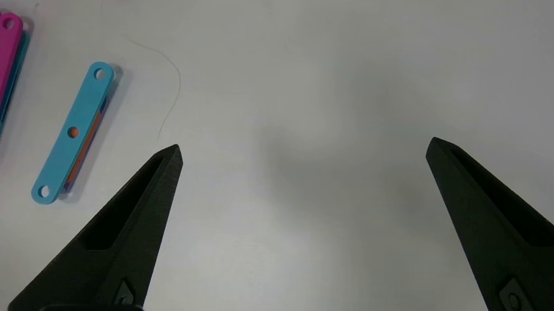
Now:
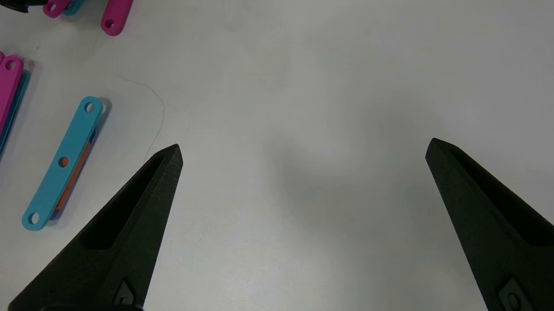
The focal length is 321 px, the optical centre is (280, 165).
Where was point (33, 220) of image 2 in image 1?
[43, 194]
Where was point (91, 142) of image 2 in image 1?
[101, 111]
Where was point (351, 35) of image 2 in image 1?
[383, 3]
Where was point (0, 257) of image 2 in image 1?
[8, 231]
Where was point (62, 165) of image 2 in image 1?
[72, 135]
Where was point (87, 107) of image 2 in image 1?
[96, 73]
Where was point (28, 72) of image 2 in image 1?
[28, 32]
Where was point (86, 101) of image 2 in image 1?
[96, 67]
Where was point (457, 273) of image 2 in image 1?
hidden
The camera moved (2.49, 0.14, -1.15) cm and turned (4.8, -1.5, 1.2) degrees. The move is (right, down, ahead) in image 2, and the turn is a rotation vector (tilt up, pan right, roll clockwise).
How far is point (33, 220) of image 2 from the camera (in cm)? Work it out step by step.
In image 1: (43, 194)
Lens distortion: small
With the camera's turn undone = (43, 194) rotated by (-4.8, 1.5, -1.2) degrees = (54, 225)
Disparity in x = 54 - 33 = 21 px
Pixels from centre = 54 - 280 = -226 px
Depth = (focal length * move right - pixels from centre * move ahead) / disparity = (321 * 2.49 - (-226) * (-1.15)) / 21 = (799.29 - 259.9) / 21 = 539.39 / 21 = 25.7 cm
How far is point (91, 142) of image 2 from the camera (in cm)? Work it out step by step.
In image 1: (101, 111)
Lens distortion: small
With the camera's turn undone = (101, 111) rotated by (-4.8, 1.5, -1.2) degrees = (113, 142)
Disparity in x = 113 - 91 = 22 px
Pixels from centre = 113 - 280 = -167 px
Depth = (focal length * move right - pixels from centre * move ahead) / disparity = (321 * 2.49 - (-167) * (-1.15)) / 22 = (799.29 - 192.05) / 22 = 607.24 / 22 = 27.6 cm
